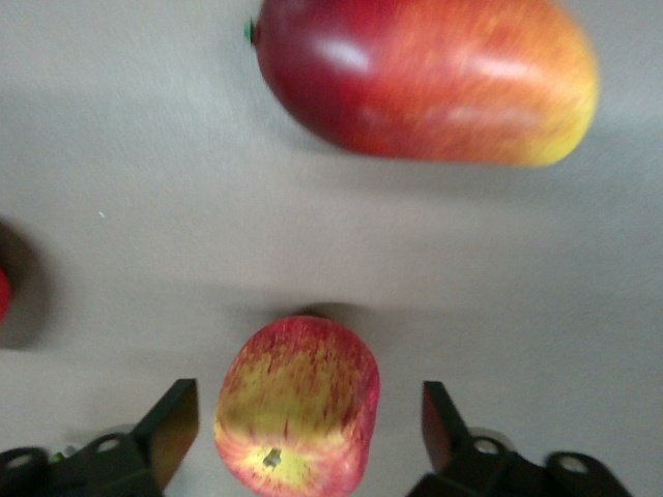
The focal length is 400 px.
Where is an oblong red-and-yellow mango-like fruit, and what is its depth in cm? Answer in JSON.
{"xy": [425, 78], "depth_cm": 12.2}
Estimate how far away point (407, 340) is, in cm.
20.8
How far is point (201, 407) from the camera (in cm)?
23.0
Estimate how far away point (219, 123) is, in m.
0.183
